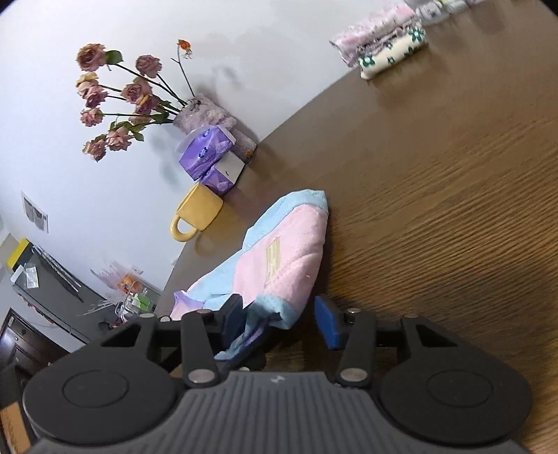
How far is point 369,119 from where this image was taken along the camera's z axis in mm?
312

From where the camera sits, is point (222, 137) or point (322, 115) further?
point (222, 137)

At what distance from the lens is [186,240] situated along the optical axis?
0.60 meters

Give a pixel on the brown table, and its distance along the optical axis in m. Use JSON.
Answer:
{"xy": [436, 175], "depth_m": 0.170}

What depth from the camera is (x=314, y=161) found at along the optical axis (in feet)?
1.18

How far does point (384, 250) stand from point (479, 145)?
11.6 cm

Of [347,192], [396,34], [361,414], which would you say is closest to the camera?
[361,414]

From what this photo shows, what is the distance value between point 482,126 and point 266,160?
45.7 centimetres

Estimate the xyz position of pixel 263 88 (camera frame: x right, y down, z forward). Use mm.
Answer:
(-43, -422, 662)

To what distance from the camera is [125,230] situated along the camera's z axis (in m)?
1.29

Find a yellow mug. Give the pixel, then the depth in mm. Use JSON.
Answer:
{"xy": [199, 213], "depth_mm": 573}

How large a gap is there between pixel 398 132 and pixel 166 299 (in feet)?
1.71

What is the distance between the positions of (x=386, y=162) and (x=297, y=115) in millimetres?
463

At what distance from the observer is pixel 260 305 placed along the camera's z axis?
14.6cm

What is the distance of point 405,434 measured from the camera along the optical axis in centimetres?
3.4

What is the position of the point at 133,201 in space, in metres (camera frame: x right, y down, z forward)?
(-0.696, -0.161, 1.104)

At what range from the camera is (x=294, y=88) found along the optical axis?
64.6cm

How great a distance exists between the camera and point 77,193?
3.770 ft

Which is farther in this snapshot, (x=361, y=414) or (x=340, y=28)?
(x=340, y=28)
